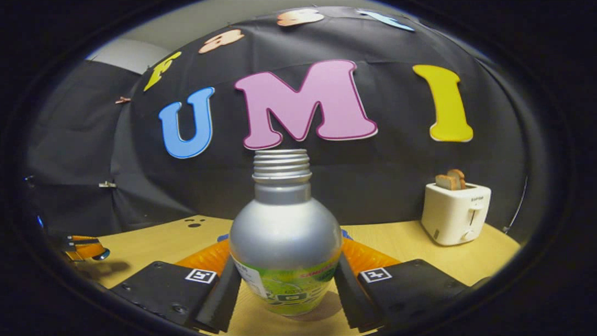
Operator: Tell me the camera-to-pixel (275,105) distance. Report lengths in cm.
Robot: That's 45.9 cm.
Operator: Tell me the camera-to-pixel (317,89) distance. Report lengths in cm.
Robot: That's 42.9 cm.
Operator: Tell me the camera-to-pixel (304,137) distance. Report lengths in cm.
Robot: That's 46.0 cm.
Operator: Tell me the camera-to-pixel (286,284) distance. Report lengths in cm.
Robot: That's 7.9 cm.
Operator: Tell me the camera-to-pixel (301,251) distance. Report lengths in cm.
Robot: That's 7.8 cm.
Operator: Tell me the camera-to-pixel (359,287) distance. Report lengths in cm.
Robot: That's 6.5 cm.
